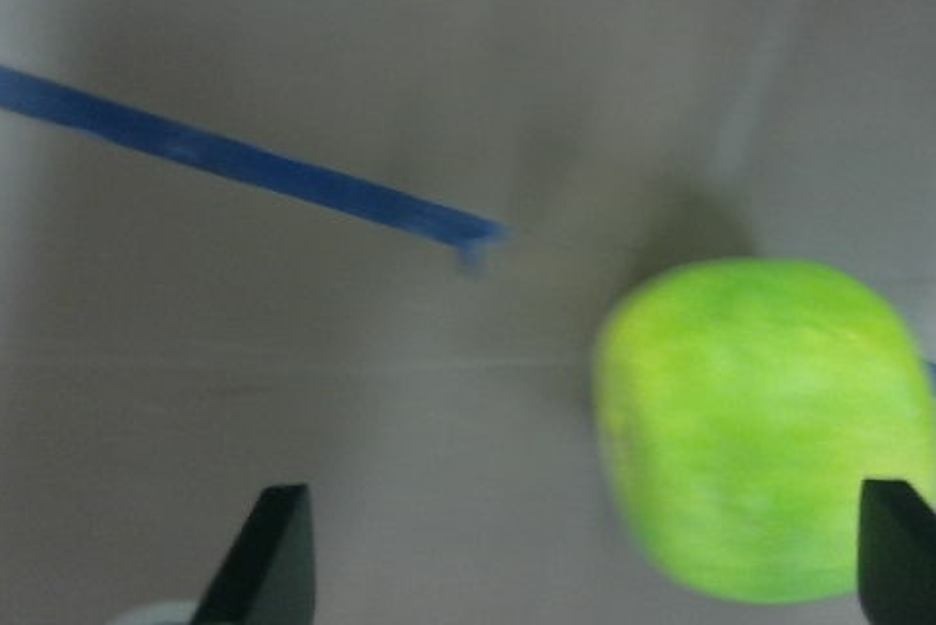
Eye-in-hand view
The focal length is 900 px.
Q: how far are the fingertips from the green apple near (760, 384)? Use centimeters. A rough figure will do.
Roughly 5 cm.

